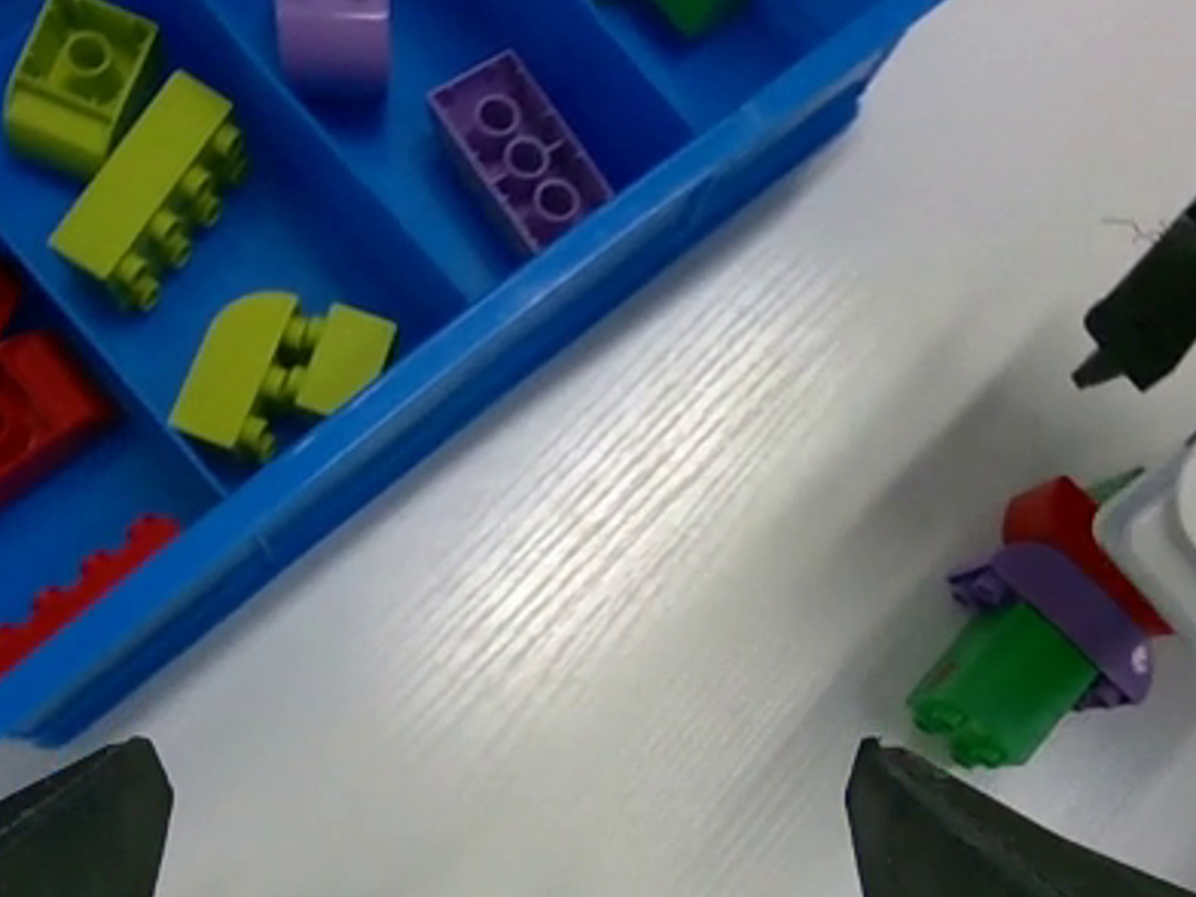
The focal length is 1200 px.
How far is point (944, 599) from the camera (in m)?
0.385
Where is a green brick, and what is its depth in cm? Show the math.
Pixel: (90, 65)
Opposite edges: (48, 163), (113, 8)
Apparent size = √((113 − 48)² + (163 − 8)²) = 168 px
True size ≈ 4.9 cm
Distance = focal length × true size / apparent size = 1200 × 4.9 / 168 = 35.0 cm
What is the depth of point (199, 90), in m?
0.339
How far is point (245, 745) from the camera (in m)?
0.352
